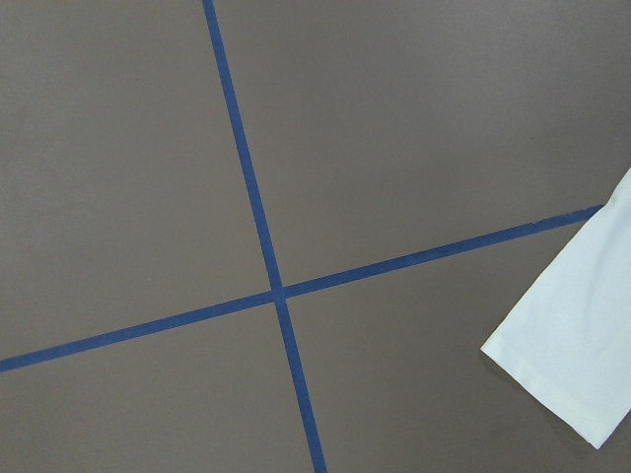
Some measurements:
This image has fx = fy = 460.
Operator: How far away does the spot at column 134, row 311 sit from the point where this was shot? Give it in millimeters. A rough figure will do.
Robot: 398 millimeters
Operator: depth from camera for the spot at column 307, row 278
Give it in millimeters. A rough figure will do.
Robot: 400 millimeters
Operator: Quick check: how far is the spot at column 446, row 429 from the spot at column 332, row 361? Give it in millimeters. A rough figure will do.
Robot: 107 millimeters
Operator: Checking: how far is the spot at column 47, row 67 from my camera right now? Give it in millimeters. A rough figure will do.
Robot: 439 millimeters
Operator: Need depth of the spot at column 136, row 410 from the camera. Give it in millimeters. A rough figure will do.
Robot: 384 millimeters
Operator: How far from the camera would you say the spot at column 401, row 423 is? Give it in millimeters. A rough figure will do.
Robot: 378 millimeters
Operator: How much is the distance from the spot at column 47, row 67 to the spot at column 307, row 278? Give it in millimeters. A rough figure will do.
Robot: 322 millimeters
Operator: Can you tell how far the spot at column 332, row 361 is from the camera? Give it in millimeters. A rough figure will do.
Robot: 388 millimeters
